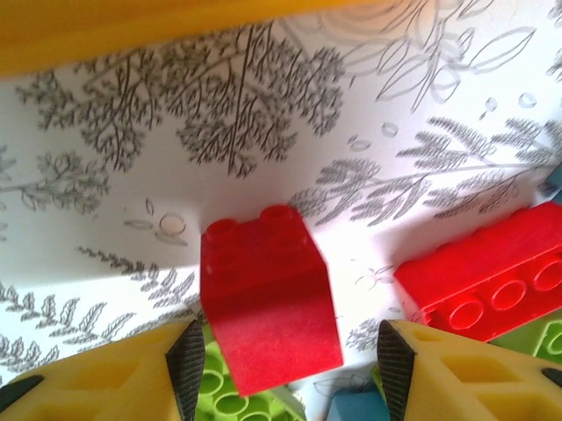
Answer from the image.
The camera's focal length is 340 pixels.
Length of the small red brick at <268, 303>? (Unit: cm)
5
To pick up the small red brick at <268, 303>, how wide is it across? (Unit: cm)
3
Hey, which is nearer the camera, the lime brick at <228, 399> or the small red brick at <268, 303>?
small red brick
